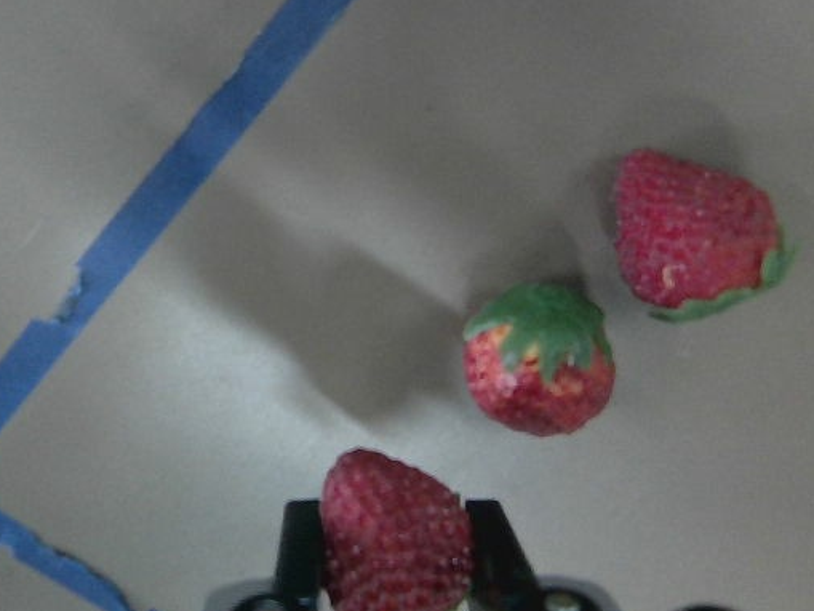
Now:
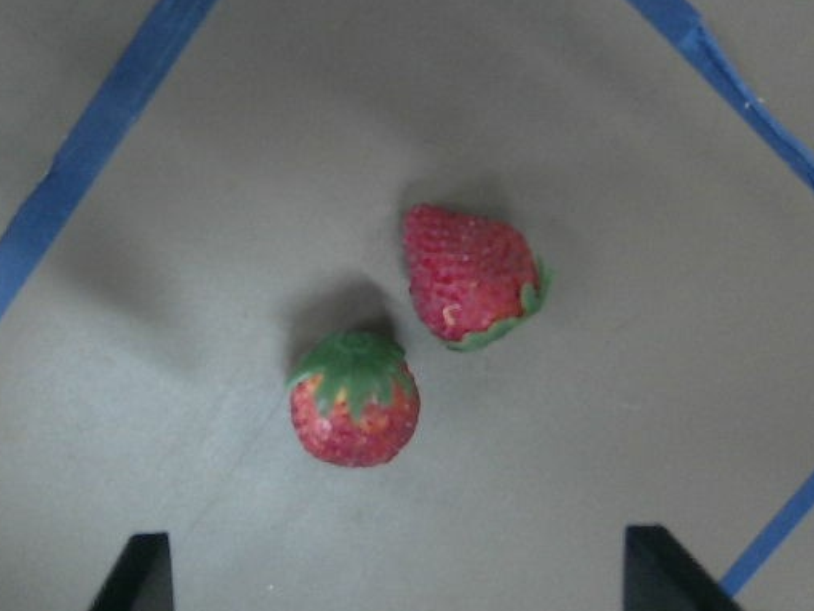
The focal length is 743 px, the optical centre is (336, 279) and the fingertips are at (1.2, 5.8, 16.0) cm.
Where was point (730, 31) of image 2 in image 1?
out of view
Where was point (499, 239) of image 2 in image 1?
[741, 195]
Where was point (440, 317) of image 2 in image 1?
[657, 277]
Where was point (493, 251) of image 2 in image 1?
[733, 208]
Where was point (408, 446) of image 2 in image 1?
[597, 419]
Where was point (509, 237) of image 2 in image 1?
[752, 195]
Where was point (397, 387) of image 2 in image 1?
[597, 351]
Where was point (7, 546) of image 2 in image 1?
[146, 462]
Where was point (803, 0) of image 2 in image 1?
out of view
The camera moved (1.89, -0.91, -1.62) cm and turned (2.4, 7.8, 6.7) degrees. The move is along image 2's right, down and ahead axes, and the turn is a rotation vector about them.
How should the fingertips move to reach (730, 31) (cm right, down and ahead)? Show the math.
In image 1: out of view, so can't triangulate
Estimated depth: about 18.7 cm
Right of the camera = (x - centre x) * depth / focal length = (730 - 336) * 18.7 / 743 = 9.9 cm
Down from the camera = (y - centre y) * depth / focal length = (31 - 279) * 18.7 / 743 = -6.2 cm
Offset = (right, down, depth) - fingertips = (9.9, -6.2, 18.7) - (1.2, 5.8, 16.0) = (8.7, -12.0, 2.7) cm
Would closing now pinch that exact spot? no
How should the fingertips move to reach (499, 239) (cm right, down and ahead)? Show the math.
In image 1: (741, 195)
Lens distortion: small
With the camera's turn undone = (741, 195) rotated by (-2.4, -7.8, -6.7) degrees = (607, 193)
Disparity in x = 607 - 499 = 108 px
Pixels from centre = 607 - 336 = 271 px
Depth = (focal length * move right - pixels from centre * move ahead) / disparity = (743 * 1.89 - 271 * (-1.62)) / 108 = (1404.27 - (-439.02)) / 108 = 1843.29 / 108 = 17.1 cm
Right of the camera = (x - centre x) * depth / focal length = (499 - 336) * 17.1 / 743 = 3.8 cm
Down from the camera = (y - centre y) * depth / focal length = (239 - 279) * 17.1 / 743 = -0.9 cm
Offset = (right, down, depth) - fingertips = (3.8, -0.9, 17.1) - (1.2, 5.8, 16.0) = (2.6, -6.7, 1.1) cm
Would closing now pinch that exact spot? no
